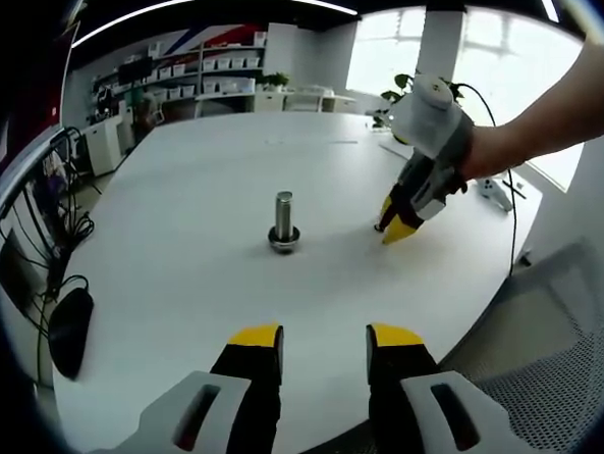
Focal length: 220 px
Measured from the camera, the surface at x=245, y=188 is 36.5 centimeters away.
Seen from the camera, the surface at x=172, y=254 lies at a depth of 23.2 centimeters.
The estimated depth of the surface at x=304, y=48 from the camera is 394.3 centimeters.
